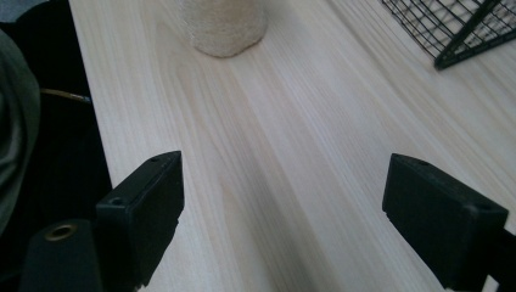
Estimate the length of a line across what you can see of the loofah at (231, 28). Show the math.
Physical span ≈ 6.1 cm
Endpoints: (186, 28), (265, 28)
Span in pixels = 265 - 186 = 79 px
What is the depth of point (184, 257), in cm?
15.8
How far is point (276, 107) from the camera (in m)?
0.190
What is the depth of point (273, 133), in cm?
18.3
